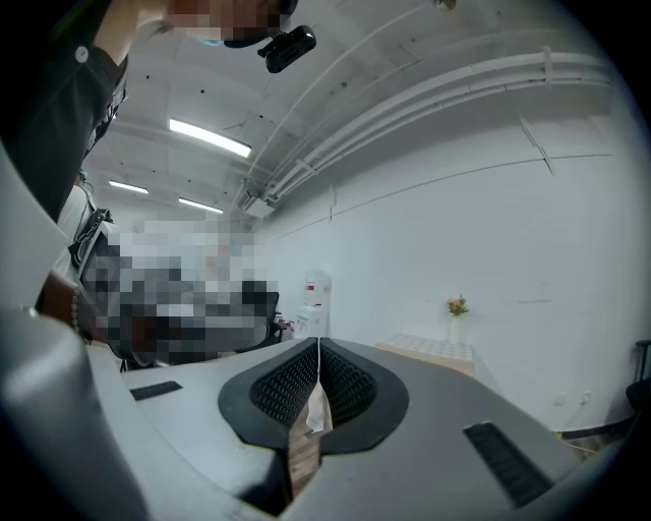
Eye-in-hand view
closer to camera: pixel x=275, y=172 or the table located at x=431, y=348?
The table located at x=431, y=348 is nearer.
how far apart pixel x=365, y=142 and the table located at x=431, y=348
Close to 201 centimetres.
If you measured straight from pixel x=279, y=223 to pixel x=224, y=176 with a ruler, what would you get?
About 177 centimetres apart.
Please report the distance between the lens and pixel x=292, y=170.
It's 204 centimetres away.
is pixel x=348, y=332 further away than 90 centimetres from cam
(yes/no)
Yes
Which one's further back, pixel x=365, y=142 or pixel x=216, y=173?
It would be pixel x=216, y=173.
